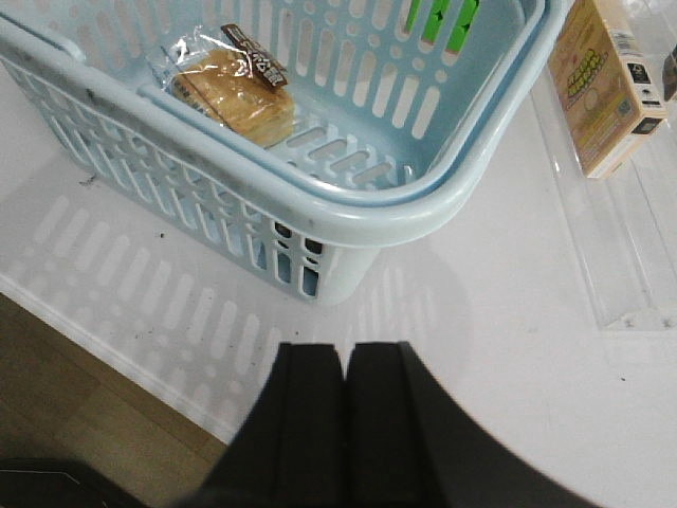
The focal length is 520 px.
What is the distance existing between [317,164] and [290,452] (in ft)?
1.219

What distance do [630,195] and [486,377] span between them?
0.230m

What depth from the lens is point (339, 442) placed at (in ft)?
0.266

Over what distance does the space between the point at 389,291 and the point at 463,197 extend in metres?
0.182

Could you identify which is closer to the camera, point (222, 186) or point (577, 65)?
point (222, 186)

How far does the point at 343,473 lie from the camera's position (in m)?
0.075

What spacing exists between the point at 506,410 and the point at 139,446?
2.882ft

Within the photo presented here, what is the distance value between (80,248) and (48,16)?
0.159m

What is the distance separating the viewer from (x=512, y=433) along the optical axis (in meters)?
0.360

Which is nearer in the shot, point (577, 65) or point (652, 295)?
point (652, 295)

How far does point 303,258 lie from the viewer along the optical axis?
0.300 m

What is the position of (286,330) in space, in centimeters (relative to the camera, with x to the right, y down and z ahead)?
(-3.5, 6.4, 37.4)

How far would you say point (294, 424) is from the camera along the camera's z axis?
8.5 centimetres

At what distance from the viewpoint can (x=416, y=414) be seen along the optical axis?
8.5cm

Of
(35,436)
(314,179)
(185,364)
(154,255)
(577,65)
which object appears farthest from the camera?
(35,436)

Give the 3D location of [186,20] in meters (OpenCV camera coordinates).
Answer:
(-0.131, -0.195, 0.462)

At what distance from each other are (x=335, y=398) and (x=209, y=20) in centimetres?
44.5

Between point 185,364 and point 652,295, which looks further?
point 652,295

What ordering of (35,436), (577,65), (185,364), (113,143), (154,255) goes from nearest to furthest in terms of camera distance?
(113,143) → (185,364) → (154,255) → (577,65) → (35,436)

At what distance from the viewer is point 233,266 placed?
1.280ft

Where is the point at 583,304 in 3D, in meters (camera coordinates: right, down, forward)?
(0.195, 0.049, 0.413)

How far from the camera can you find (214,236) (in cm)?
36.7

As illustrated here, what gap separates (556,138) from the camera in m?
0.492
